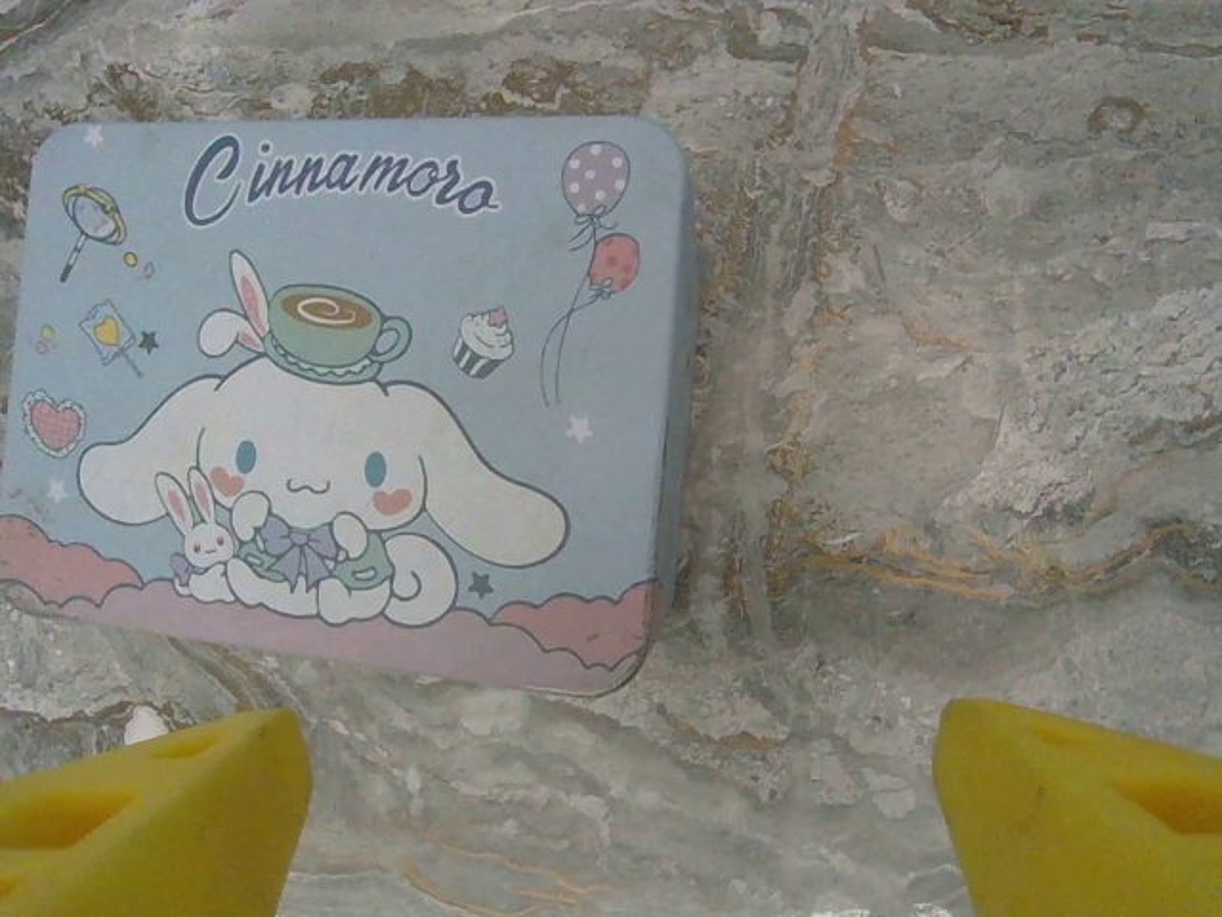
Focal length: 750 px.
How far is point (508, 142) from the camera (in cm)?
16.9
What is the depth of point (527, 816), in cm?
24.0
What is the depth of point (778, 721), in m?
0.226
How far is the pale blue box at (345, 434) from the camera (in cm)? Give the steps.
Real size ~ 12.7 cm
Opposite edges: (328, 656), (371, 121)
Size in the image = sqrt((371 - 328)**2 + (656 - 121)**2) = 537 px
Distance = focal length * real size / size in the image = 750 * 12.7 / 537 = 17.7 cm
